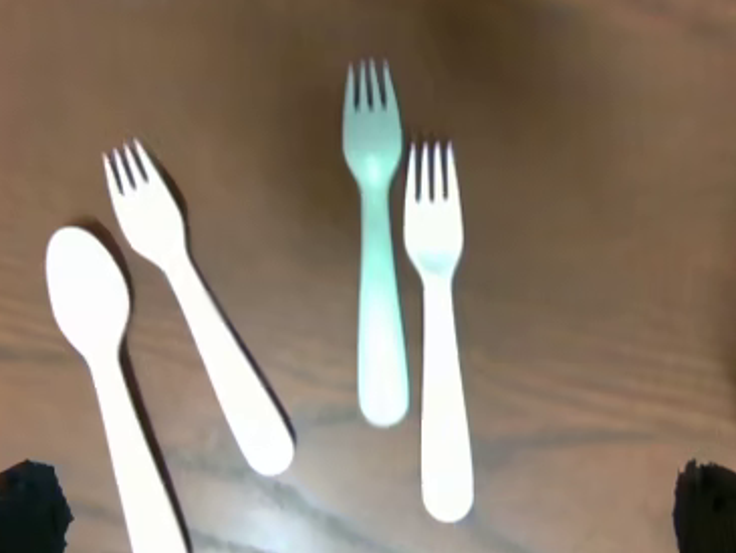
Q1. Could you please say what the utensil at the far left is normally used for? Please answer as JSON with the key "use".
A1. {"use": "scooping up and eating food such as soup or cereal"}

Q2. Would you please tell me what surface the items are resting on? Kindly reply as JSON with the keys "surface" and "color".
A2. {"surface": "wood-grain surface", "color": "brown"}

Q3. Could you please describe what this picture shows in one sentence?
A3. Three forks, one of them mint green and the others white, and a white spoon lie on a brown wood-grain surface, with dark gripper tips at the lower corners.

Q4. Give the distance from the end effector fingertips to the lone spoon located at (115, 406). Round it.
A4. The gap is 9 inches.

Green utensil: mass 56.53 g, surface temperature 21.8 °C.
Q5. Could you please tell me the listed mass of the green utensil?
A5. 56.53 g

